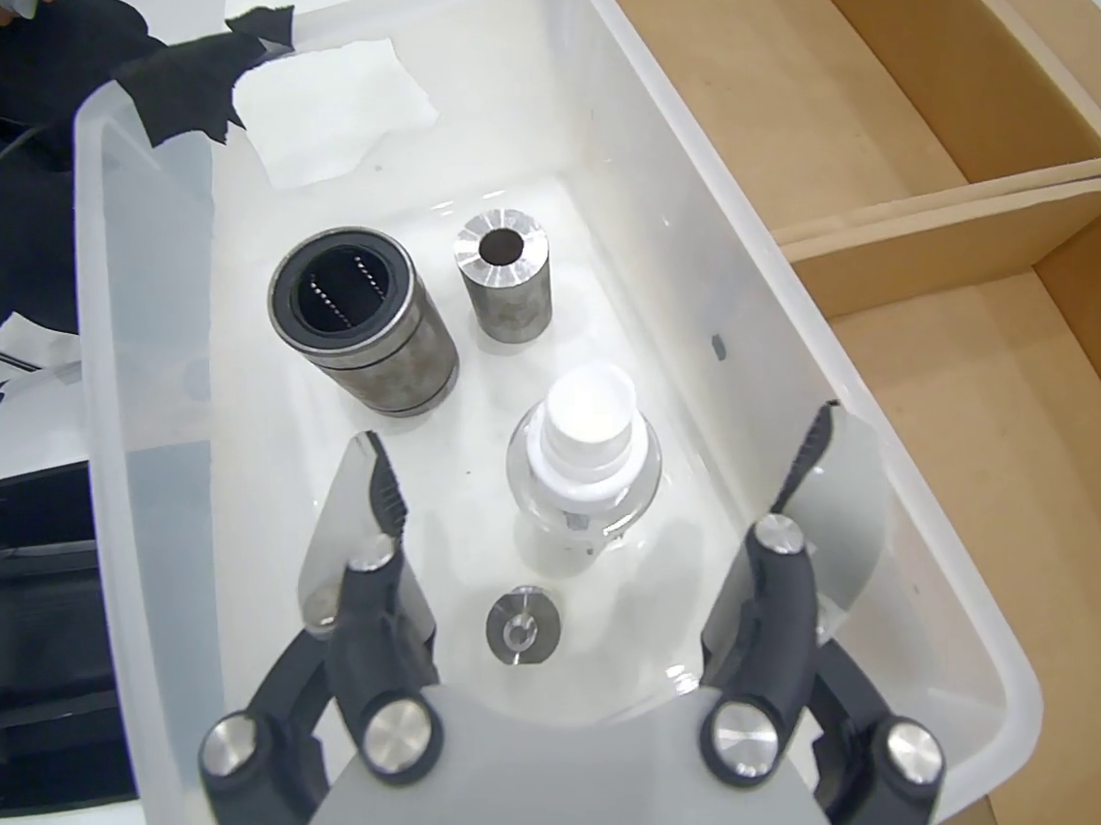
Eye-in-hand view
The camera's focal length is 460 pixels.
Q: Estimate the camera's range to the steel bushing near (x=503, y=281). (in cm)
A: 18.2 cm
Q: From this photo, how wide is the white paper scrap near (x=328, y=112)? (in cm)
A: 4.7 cm
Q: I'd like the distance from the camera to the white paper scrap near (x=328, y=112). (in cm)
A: 18.6 cm
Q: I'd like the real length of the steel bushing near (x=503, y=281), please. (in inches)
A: 2.3 in
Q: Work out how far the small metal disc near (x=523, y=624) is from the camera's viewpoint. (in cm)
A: 14.7 cm
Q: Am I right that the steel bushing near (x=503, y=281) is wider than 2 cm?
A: yes
